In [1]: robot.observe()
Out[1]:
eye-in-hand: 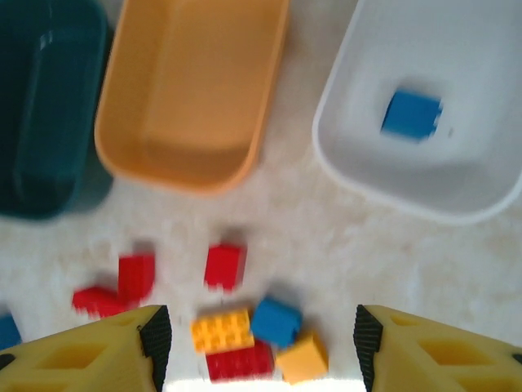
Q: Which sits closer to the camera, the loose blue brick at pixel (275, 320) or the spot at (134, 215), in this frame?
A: the loose blue brick at pixel (275, 320)
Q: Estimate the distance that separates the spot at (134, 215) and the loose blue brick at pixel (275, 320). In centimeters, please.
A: 19.8 centimetres
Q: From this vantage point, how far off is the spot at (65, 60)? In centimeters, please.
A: 39.8 centimetres
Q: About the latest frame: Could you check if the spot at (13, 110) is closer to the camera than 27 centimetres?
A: no
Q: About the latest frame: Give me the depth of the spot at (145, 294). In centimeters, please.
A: 33.7 centimetres
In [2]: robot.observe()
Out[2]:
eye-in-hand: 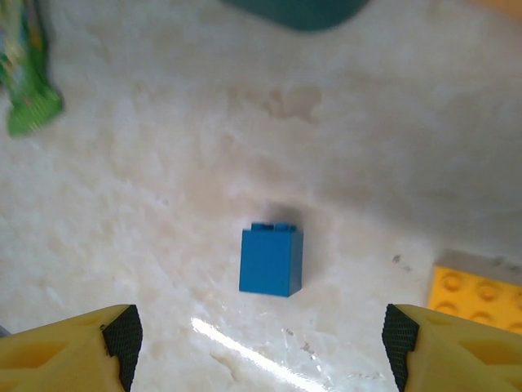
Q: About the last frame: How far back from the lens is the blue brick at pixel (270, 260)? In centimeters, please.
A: 19.1 centimetres
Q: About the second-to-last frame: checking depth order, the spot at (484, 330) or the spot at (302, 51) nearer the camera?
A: the spot at (484, 330)
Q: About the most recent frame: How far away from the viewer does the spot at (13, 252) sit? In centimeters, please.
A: 32.1 centimetres
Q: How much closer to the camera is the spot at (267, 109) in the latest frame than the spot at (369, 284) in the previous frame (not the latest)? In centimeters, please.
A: 7.3 centimetres
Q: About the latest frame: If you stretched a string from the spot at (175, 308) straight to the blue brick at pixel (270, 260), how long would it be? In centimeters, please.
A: 10.3 centimetres
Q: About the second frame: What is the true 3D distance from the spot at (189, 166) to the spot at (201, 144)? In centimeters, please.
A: 2.0 centimetres
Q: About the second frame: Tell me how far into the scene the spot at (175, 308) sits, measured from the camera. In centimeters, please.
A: 24.6 centimetres
